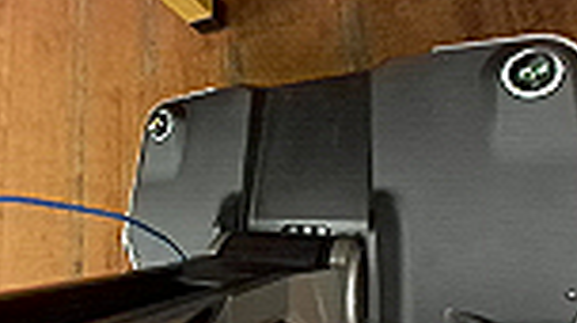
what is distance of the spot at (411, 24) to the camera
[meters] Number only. 0.720
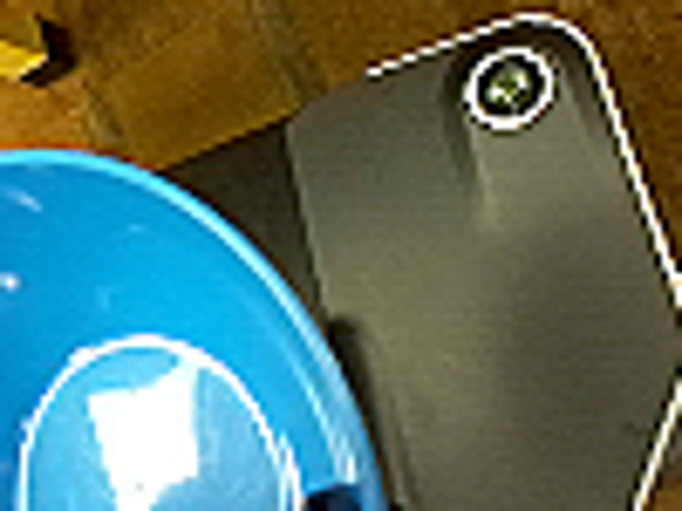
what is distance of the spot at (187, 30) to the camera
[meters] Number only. 0.841
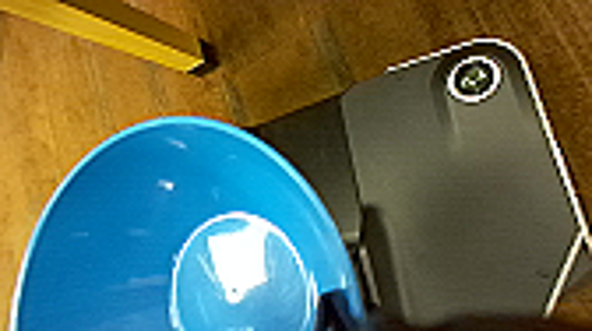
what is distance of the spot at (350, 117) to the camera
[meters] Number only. 0.463
